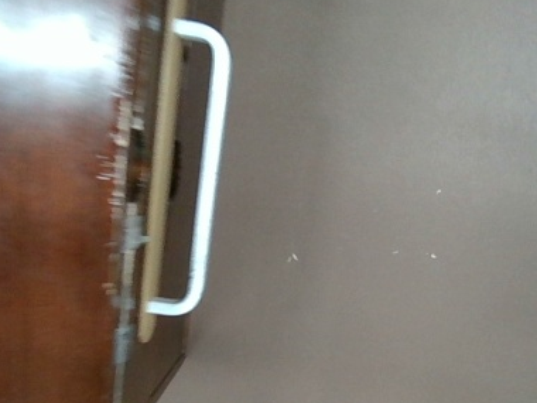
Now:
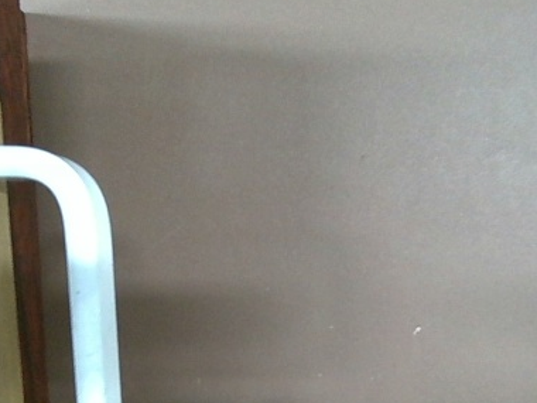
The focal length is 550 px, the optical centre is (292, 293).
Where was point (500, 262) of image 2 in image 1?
[495, 158]
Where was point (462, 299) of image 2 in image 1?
[468, 177]
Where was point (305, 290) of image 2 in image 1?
[376, 157]
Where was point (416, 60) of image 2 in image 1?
[468, 24]
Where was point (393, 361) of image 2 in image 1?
[420, 209]
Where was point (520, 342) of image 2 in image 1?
[497, 209]
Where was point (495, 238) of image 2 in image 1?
[494, 143]
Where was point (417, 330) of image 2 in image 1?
[438, 192]
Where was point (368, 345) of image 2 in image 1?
[407, 197]
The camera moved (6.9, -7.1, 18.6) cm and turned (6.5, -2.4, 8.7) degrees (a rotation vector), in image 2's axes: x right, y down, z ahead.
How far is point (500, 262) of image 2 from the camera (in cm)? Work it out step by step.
Same point in image 1: (495, 158)
Lens distortion: small
Corrected for the turn = (495, 158) rotated by (-6.5, 2.4, -8.7) degrees = (498, 190)
Disparity in y = 190 - 262 = -72 px
Pixels from centre = 190 - 293 = -103 px
Depth = (focal length * move down - pixels from centre * move ahead) / disparity = (550 * (-7.1) - (-103) * 18.6) / (-72) = (-3905 - (-1915.8)) / (-72) = -1989.2 / (-72) = 27.6 cm
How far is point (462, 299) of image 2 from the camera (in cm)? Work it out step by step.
Same point in image 1: (468, 177)
Lens distortion: small
Corrected for the turn = (468, 177) rotated by (-6.5, 2.4, -8.7) degrees = (475, 213)
Disparity in y = 213 - 299 = -86 px
Pixels from centre = 213 - 293 = -80 px
Depth = (focal length * move down - pixels from centre * move ahead) / disparity = (550 * (-7.1) - (-80) * 18.6) / (-86) = (-3905 - (-1488)) / (-86) = -2417 / (-86) = 28.1 cm
